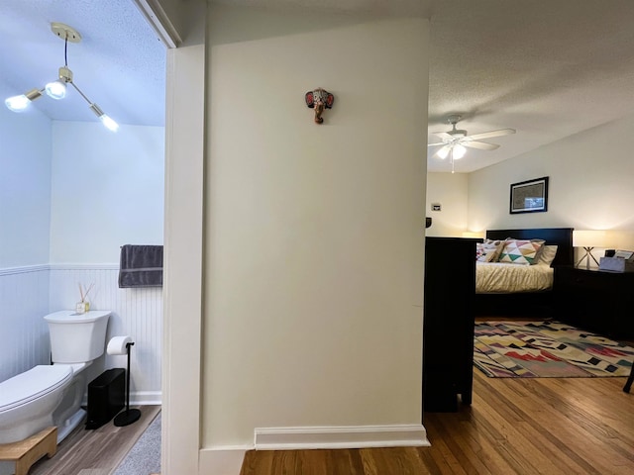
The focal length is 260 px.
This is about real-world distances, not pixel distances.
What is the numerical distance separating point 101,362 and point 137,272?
0.87 m

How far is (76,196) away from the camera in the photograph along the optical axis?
2188 millimetres

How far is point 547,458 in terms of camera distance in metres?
1.25

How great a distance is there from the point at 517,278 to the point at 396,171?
3170 millimetres

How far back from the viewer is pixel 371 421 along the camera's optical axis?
1.32 m

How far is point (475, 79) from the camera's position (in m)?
2.17

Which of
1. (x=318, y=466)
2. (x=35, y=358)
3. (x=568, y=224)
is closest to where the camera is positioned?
(x=318, y=466)

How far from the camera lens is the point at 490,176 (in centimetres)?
511

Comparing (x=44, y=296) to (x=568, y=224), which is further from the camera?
(x=568, y=224)

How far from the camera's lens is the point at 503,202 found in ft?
15.8

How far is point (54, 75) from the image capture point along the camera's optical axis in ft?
5.65

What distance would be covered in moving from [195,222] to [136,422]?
1860 millimetres

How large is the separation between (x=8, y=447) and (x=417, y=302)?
8.30 ft

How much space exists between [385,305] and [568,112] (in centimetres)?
325

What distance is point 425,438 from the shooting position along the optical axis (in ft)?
4.33

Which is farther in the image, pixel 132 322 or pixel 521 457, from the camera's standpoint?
pixel 132 322

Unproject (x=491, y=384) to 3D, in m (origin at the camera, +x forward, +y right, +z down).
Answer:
(1.90, 1.27, 1.07)

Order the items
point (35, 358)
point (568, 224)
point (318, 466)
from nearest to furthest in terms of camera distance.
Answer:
point (318, 466), point (35, 358), point (568, 224)

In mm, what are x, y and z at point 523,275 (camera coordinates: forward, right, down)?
(3414, 2705, 500)

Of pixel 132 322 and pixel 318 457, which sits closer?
pixel 318 457

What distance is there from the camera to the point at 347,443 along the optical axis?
4.26ft

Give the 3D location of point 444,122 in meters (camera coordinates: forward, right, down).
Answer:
(3.08, 1.51, -1.37)

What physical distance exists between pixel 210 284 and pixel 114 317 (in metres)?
1.56
